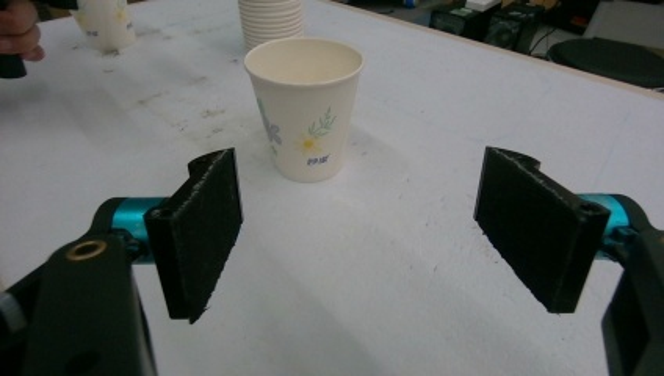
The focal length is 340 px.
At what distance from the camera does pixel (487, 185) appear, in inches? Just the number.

4.2

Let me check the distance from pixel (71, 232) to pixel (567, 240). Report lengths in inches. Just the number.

10.0

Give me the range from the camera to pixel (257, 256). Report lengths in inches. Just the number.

7.8

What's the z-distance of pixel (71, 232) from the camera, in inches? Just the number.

8.2

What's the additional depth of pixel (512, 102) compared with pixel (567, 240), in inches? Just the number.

10.1

